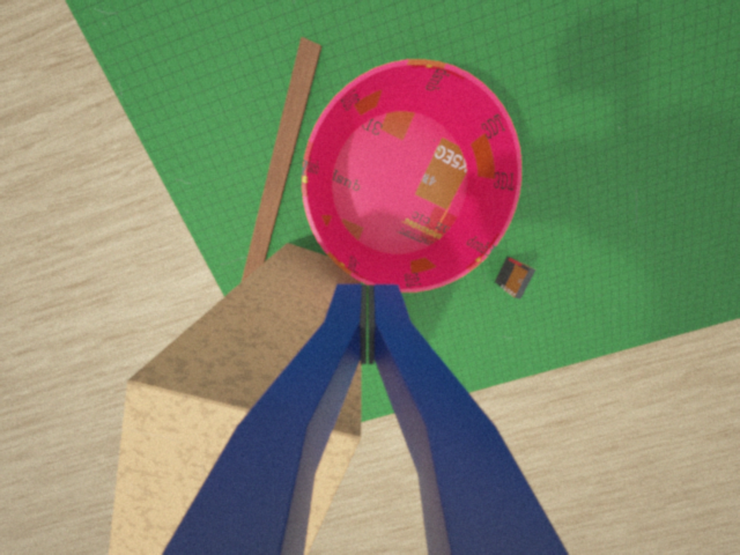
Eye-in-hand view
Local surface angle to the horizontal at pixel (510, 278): 90°
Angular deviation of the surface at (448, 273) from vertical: 6°
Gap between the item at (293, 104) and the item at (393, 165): 3.9 centimetres
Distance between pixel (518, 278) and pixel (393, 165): 18.5 centimetres
